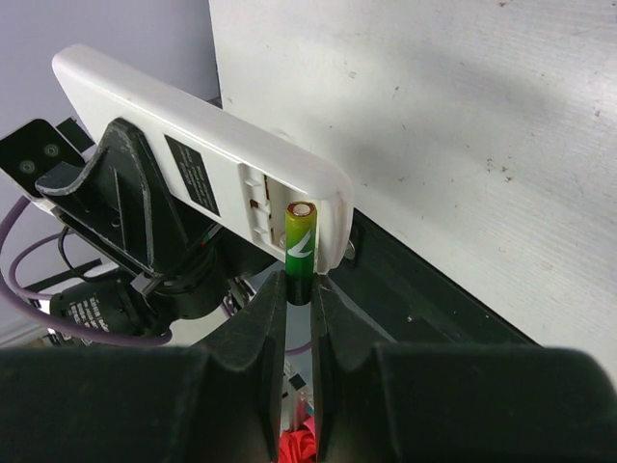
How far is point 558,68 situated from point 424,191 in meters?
0.136

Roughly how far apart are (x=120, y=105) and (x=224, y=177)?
0.160 ft

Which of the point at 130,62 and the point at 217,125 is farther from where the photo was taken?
the point at 130,62

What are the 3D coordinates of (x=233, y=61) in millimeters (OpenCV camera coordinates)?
(-100, -231, 517)

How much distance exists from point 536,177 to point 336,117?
200 mm

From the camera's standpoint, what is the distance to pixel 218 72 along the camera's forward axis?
573mm

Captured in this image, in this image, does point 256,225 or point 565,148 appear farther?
point 565,148

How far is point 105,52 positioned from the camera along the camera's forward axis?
519 millimetres

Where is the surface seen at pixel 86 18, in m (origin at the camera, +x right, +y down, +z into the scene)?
(-0.285, -0.274, 0.486)

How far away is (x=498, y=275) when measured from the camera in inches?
11.72

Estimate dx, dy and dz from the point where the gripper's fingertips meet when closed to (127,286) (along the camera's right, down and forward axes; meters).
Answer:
(-0.128, 0.023, 0.127)

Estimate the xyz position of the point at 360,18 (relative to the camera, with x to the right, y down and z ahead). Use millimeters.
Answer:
(44, -174, 310)

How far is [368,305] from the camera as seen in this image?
46.9 centimetres

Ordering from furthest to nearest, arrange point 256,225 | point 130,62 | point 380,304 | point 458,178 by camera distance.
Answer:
point 130,62
point 380,304
point 458,178
point 256,225

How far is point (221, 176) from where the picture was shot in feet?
0.429

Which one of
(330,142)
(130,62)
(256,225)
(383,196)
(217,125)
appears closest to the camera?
(217,125)

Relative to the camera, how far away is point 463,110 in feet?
0.878

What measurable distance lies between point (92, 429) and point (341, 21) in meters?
0.362

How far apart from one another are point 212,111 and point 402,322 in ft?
1.178

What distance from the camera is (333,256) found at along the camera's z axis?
0.139 metres

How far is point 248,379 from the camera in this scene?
0.148 feet

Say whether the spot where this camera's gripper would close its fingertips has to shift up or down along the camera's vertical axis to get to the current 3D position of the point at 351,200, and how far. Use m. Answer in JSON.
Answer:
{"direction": "up", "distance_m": 0.028}

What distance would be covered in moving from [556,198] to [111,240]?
0.268 meters

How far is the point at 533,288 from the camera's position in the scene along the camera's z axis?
27.7 centimetres

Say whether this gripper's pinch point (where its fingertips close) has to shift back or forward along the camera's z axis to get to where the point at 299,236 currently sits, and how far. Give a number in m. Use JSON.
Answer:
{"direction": "back", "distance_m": 0.030}

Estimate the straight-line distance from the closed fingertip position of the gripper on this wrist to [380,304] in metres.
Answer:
0.321

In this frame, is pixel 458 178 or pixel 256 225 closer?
pixel 256 225
